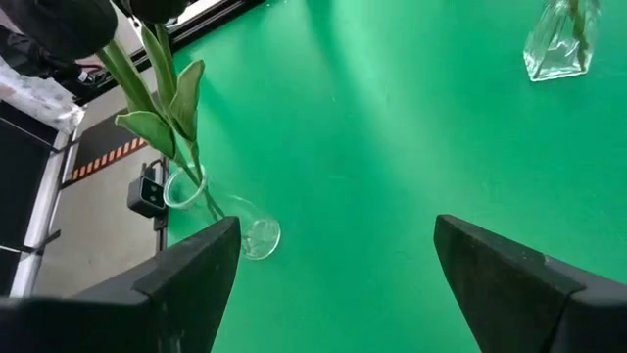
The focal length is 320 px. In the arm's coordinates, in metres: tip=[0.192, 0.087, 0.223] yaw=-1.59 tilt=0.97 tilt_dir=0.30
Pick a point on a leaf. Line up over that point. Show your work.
Leaf: pixel (183, 107)
Where the gripper would land: (430, 318)
Gap right in the picture ~ -0.100 m
Gap up in the picture ~ 0.096 m
Picture right, in the arm's axes = (cos(yaw), sin(yaw)) = (cos(-1.59), sin(-1.59)) = (-0.019, -1.000)
Picture up, in the arm's axes = (-sin(yaw), cos(yaw)) = (1.000, -0.019)
Move = gap right * picture right + gap up * picture up = -0.100 * (-0.019, -1.000) + 0.096 * (1.000, -0.019) = (0.098, 0.098) m
New position = tip + move = (0.192, 0.087) + (0.098, 0.098) = (0.290, 0.185) m
Length of the move = sqrt(0.098**2 + 0.098**2) = 0.139 m
Lined up already (within 0.02 m)? 0.139 >= 0.02, so no
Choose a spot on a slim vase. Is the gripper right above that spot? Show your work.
Slim vase: pixel (188, 197)
Where the gripper would land: (430, 318)
Gap right in the picture ~ -0.181 m
Gap up in the picture ~ 0.094 m
Picture right, in the arm's axes = (cos(yaw), sin(yaw)) = (cos(-1.59), sin(-1.59)) = (-0.019, -1.000)
Picture up, in the arm's axes = (-sin(yaw), cos(yaw)) = (1.000, -0.019)
Move = gap right * picture right + gap up * picture up = -0.181 * (-0.019, -1.000) + 0.094 * (1.000, -0.019) = (0.097, 0.179) m
New position = tip + move = (0.192, 0.087) + (0.097, 0.179) = (0.289, 0.266) m
Length of the move = sqrt(0.097**2 + 0.179**2) = 0.204 m
Lined up (within 0.02 m)? 0.204 >= 0.02, so no
